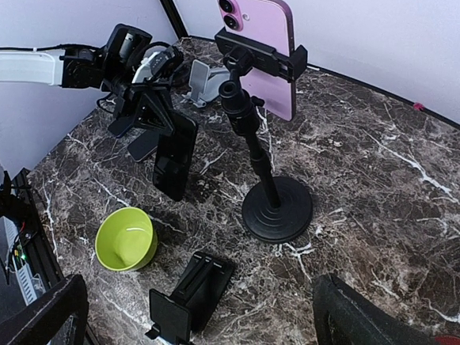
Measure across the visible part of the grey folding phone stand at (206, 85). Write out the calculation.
True size ~ 9.2 cm
Opposite edges: (200, 107), (211, 68)
Size in pixels = sqrt((211 - 200)**2 + (107 - 68)**2) = 41 px
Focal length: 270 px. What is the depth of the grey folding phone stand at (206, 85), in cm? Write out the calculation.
Distance = focal length * true size / size in pixels = 270 * 9.2 / 41 = 60.6 cm
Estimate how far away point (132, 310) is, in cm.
38.2
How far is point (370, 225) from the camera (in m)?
0.337
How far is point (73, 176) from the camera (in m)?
0.638
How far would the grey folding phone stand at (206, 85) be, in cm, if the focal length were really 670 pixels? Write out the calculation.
Distance = focal length * true size / size in pixels = 670 * 9.2 / 41 = 150.3 cm
